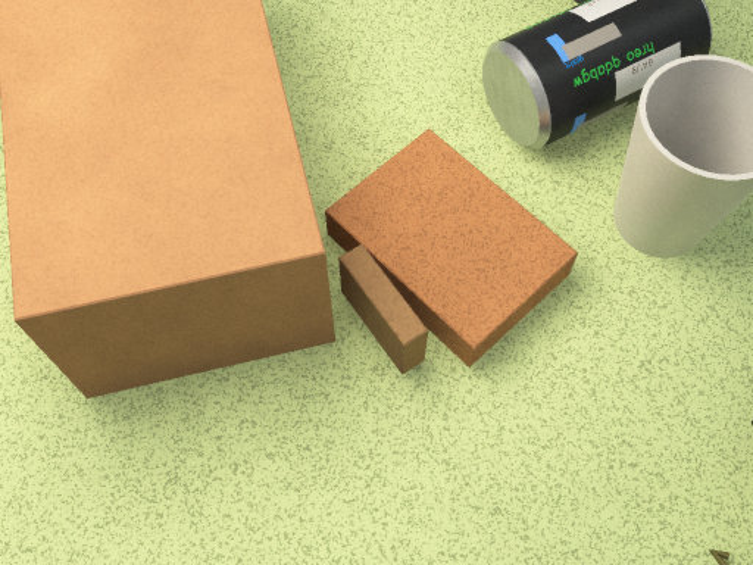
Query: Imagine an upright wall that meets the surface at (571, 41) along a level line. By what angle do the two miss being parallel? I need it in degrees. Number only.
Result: 85
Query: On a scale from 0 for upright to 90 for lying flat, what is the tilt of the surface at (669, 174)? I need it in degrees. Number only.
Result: 7
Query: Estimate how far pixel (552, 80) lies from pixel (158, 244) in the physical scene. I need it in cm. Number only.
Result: 23.0
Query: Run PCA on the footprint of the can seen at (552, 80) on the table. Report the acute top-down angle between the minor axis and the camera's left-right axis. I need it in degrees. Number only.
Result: 61
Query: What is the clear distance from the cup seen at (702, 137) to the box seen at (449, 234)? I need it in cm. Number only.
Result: 3.8
